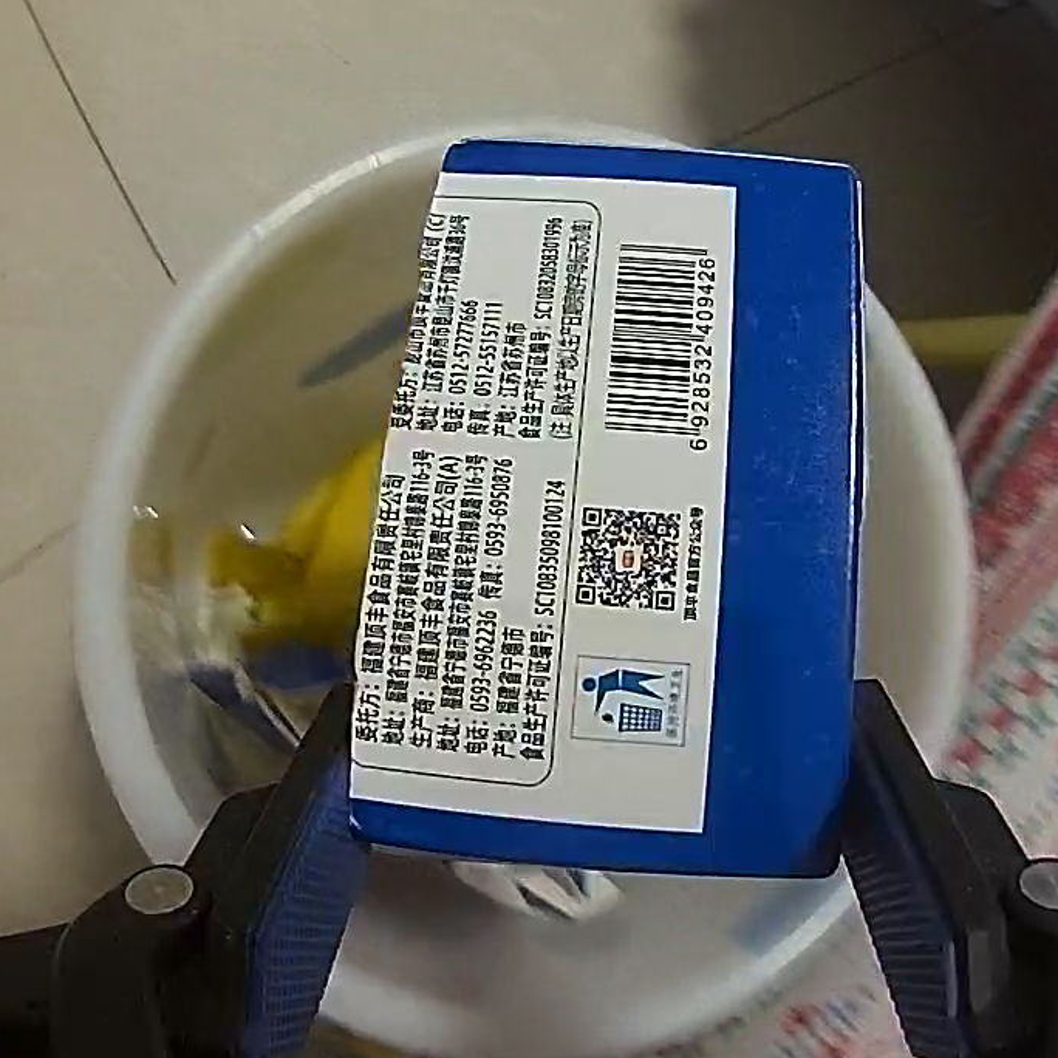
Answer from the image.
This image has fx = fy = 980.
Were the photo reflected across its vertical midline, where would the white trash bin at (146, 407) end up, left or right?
right
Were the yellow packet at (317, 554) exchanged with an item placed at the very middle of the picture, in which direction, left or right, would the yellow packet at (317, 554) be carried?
right
